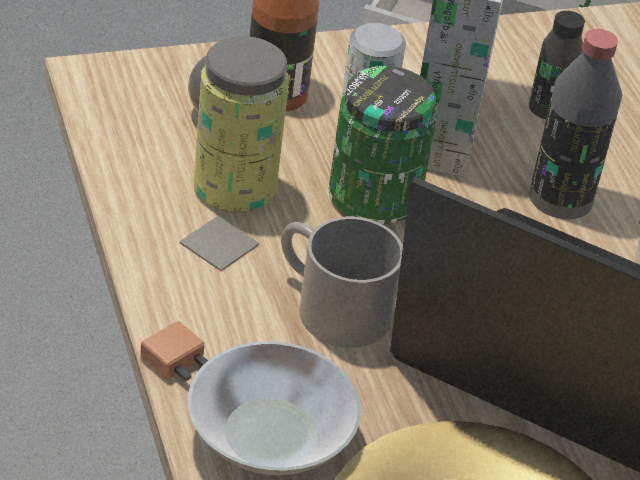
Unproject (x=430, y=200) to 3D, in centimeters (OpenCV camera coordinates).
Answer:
(8.6, -3.1, 138.8)

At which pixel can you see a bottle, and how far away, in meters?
(556, 58), 1.774 meters

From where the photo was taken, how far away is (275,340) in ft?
5.085

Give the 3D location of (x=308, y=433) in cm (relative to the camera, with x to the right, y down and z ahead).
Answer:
(-0.9, 15.9, 146.9)

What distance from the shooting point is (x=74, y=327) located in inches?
107.32

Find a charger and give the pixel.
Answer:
[173,351]

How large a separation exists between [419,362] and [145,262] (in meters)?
0.268

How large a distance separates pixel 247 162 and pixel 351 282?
0.612 feet

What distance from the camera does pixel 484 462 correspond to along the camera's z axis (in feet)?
4.783

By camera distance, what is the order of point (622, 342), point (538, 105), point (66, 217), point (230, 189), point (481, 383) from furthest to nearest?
point (66, 217) → point (538, 105) → point (230, 189) → point (481, 383) → point (622, 342)

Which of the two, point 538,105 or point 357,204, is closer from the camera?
point 357,204

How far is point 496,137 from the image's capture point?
1.794 metres

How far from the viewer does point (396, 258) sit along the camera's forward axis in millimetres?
1551

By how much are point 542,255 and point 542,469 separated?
197mm

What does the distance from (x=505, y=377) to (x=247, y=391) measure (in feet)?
0.706

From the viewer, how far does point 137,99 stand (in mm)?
1780

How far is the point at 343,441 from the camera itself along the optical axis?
143.0 centimetres

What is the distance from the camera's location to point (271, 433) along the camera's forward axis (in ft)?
4.805

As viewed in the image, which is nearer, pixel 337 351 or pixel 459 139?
pixel 337 351
